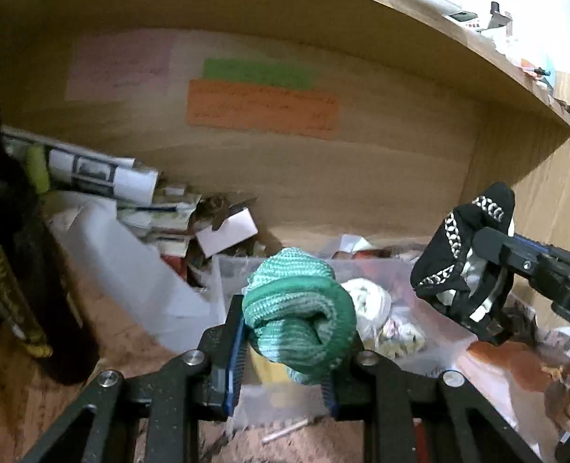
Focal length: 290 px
Give the depth of the point at <95, 68> relative to the camera. Tell me briefly. About 26.7cm from the camera.
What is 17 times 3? 17 times 3 is 51.
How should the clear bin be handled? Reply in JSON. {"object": "clear bin", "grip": "hold by the rim or sides", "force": "gentle", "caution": "keep it level so the contents don't spill"}
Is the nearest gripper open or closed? It is closed around an item.
What's the camera's distance to the green knitted cloth @ <297, 310>? Answer in a sentence. Its depth is about 8.6cm.
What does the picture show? Robot grippers are holding bundled fabric items over and near a clear plastic bin on a cluttered wooden surface.
What is the depth value of the black fabric @ <455, 256>? Answer in a sentence. The depth is 14.9cm.
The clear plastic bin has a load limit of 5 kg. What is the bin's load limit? 5 kg
